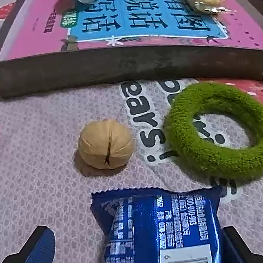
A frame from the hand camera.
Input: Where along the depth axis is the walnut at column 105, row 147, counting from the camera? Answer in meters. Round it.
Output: Maybe 0.14m.
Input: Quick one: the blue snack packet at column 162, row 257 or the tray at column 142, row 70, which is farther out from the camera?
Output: The tray is further.
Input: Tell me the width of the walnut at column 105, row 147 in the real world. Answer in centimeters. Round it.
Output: Around 3cm, I'd say.
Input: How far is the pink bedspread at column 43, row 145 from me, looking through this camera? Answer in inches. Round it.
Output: It's roughly 6in from the lens.
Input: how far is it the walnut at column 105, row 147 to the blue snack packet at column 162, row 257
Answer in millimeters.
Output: The distance is about 67mm.
